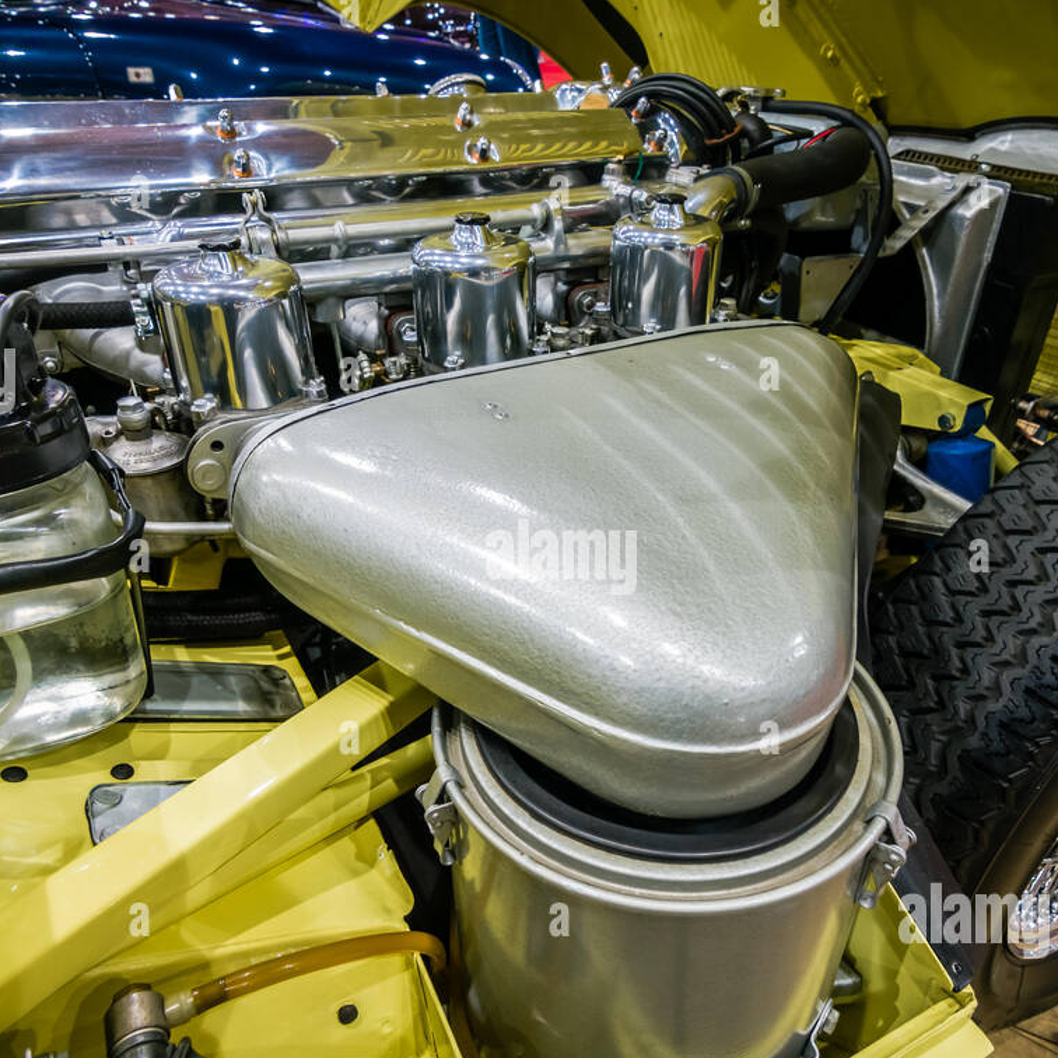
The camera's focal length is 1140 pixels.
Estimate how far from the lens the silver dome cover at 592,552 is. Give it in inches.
About 18in.
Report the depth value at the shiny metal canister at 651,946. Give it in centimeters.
About 46cm.
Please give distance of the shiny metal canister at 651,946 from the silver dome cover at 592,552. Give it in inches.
About 6in.
